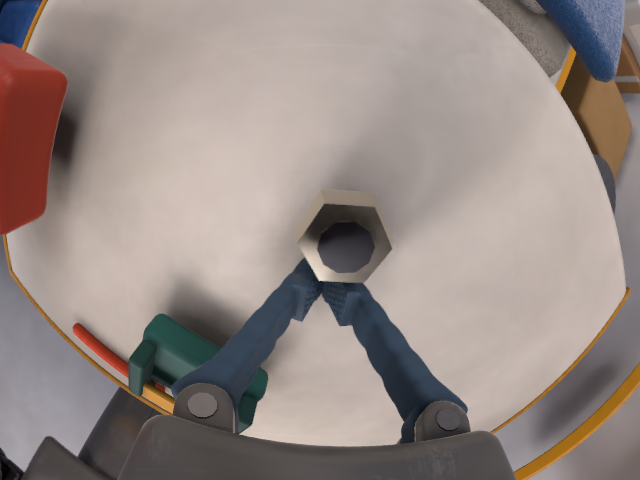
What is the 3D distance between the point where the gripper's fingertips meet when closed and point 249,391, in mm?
121

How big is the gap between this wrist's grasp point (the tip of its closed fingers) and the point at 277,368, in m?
0.13

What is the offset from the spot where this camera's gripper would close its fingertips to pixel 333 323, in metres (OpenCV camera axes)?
(0.009, 0.048, 0.032)

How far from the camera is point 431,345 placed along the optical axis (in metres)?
0.22

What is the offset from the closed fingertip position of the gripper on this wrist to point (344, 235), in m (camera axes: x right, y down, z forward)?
(0.009, -0.026, -0.059)

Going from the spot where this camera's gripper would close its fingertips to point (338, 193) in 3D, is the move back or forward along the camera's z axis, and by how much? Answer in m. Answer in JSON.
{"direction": "back", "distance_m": 0.053}

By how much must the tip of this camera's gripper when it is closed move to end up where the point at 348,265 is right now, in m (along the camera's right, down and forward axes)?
(0.011, -0.011, -0.053)

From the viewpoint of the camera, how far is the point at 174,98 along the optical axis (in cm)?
14.0

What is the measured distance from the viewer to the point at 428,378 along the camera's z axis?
0.08 meters

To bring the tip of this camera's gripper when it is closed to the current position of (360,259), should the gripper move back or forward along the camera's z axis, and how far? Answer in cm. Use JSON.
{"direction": "back", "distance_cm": 5.4}

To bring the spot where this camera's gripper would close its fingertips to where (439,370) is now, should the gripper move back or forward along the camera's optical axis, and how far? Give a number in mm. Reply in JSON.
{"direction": "forward", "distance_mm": 58}

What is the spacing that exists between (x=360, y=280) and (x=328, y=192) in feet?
0.16

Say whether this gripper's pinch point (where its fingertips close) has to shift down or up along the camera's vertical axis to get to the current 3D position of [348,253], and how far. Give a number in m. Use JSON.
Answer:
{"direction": "up", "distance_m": 0.018}

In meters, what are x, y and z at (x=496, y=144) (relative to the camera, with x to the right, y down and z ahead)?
(0.133, -0.072, 0.145)

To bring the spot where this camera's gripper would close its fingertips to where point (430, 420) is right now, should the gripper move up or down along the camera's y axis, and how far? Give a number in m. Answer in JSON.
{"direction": "down", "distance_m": 0.033}

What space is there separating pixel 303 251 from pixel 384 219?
4.5 cm

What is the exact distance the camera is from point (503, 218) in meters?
0.17

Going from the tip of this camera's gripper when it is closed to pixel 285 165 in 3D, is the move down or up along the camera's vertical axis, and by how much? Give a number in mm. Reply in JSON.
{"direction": "up", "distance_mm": 73}

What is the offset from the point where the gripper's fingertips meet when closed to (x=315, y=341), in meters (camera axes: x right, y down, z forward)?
(-0.007, 0.069, 0.041)
